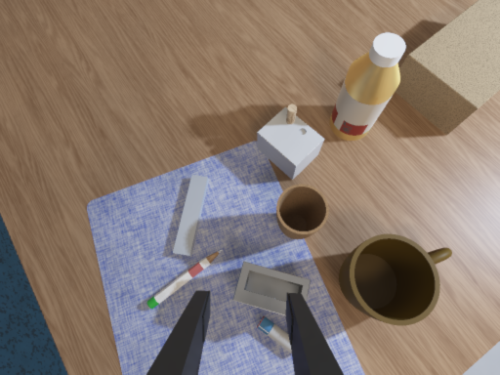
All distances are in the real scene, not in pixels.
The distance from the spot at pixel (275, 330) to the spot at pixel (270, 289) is 5 centimeters.
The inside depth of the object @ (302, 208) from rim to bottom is 8 centimeters.
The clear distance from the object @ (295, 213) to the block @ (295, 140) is 4 centimeters.
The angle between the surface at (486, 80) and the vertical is 90°.
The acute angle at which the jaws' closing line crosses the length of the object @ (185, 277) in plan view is 39°.
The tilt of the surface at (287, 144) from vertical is 90°.
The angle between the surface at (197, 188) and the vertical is 90°.
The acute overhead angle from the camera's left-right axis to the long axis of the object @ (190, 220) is 80°.
